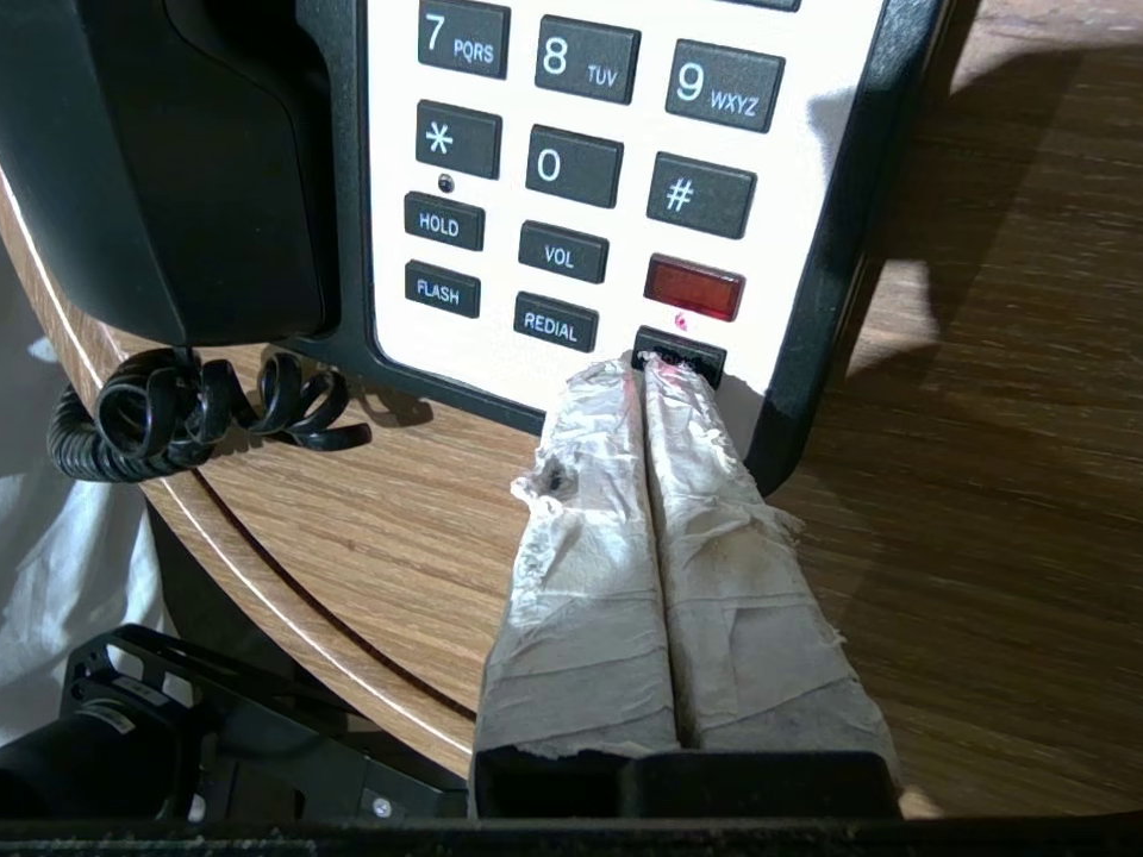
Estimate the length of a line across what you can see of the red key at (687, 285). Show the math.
Physical size ≈ 1.4 cm
Opposite edges: (648, 274), (740, 300)
Size in pixels = sqrt((740 - 648)^2 + (300 - 274)^2) = 96 px
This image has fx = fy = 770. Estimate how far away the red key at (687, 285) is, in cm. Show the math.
Depth = focal length * physical size / size in pixels = 770 * 1.4 / 96 = 11.2 cm
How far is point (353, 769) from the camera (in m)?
0.44
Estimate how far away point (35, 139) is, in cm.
10.9
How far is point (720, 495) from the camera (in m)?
0.10
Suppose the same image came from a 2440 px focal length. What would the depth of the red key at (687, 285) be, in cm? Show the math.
Depth = focal length * physical size / size in pixels = 2440 * 1.4 / 96 = 35.6 cm
